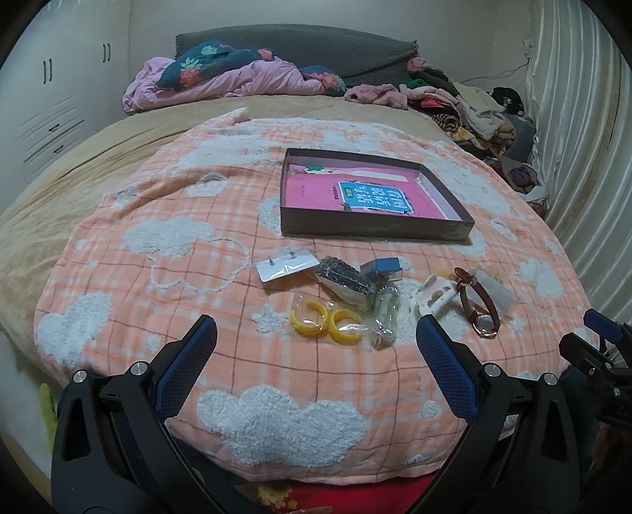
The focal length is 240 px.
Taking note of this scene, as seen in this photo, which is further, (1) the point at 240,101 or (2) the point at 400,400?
(1) the point at 240,101

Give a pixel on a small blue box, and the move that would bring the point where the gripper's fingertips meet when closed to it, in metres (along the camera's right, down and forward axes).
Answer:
(383, 267), offset (0.069, -0.019, 0.108)

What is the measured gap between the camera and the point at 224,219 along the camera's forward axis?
327 mm

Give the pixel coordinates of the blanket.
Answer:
(158, 257)

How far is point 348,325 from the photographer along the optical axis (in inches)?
9.23

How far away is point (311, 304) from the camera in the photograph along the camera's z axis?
24.4 centimetres

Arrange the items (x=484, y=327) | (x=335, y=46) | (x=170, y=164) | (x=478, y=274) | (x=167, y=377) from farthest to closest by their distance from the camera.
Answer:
1. (x=335, y=46)
2. (x=170, y=164)
3. (x=478, y=274)
4. (x=484, y=327)
5. (x=167, y=377)

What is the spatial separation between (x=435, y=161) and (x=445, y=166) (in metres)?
0.037

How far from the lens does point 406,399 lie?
18.4 cm

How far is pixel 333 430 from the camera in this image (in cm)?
17.1

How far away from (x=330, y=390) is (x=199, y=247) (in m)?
0.220

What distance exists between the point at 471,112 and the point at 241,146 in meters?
1.704

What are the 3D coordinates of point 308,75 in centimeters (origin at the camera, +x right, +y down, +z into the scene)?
(-4.6, -114.9, 128.5)

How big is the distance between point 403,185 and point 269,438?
480 millimetres

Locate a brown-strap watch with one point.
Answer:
[478,305]

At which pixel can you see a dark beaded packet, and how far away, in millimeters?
(346,279), 241 millimeters

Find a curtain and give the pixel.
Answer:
(585,138)

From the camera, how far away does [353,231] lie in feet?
1.049

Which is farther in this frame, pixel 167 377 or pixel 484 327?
pixel 484 327

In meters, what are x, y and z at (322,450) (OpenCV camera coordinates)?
(0.007, 0.174, 0.162)

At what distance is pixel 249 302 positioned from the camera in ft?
0.781

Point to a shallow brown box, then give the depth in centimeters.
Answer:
[375,229], 32.0 centimeters

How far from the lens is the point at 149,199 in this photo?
351mm
